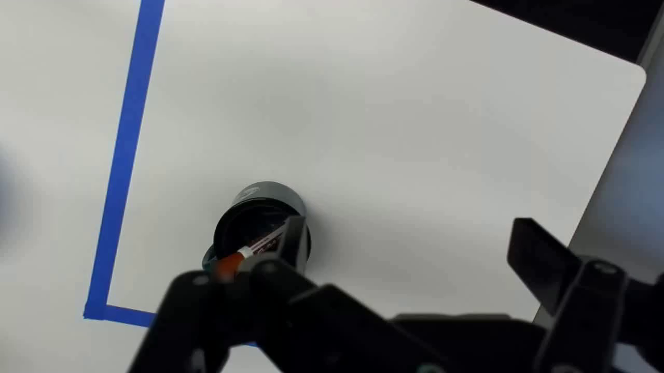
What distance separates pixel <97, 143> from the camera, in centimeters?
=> Approximately 45.0 cm.
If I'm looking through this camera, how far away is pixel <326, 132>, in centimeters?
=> Approximately 47.4 cm.
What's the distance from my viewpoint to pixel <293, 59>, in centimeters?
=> Approximately 44.8 cm.
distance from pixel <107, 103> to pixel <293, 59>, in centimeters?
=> Approximately 22.1 cm.
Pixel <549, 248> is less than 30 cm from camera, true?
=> Yep.
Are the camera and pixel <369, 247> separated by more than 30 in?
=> Nope.
